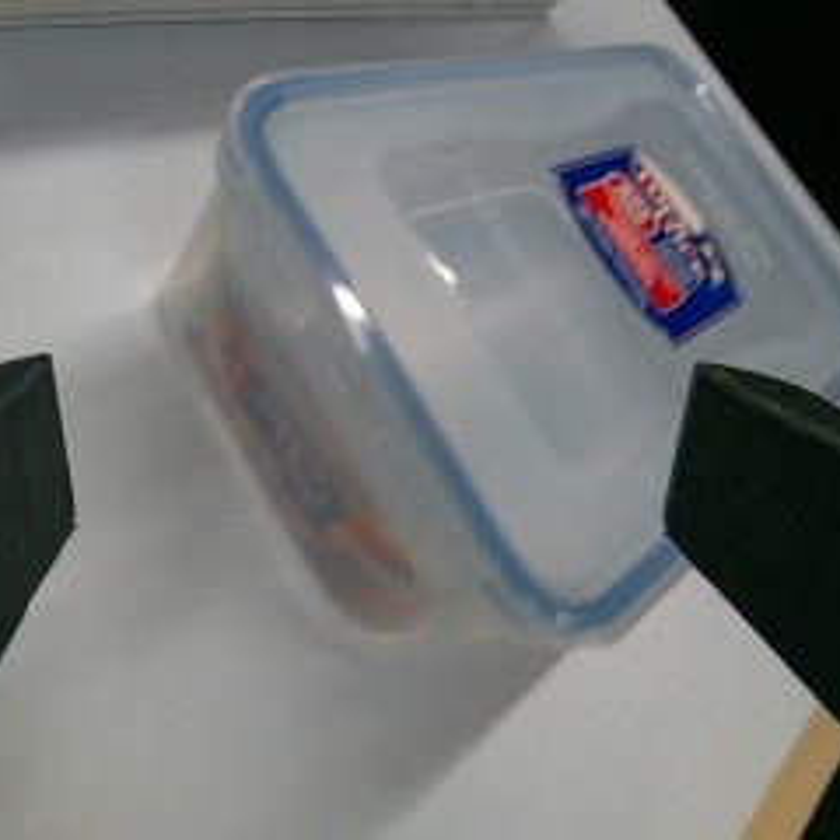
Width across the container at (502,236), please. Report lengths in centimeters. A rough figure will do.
12
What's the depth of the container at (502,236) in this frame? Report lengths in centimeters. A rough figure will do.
16
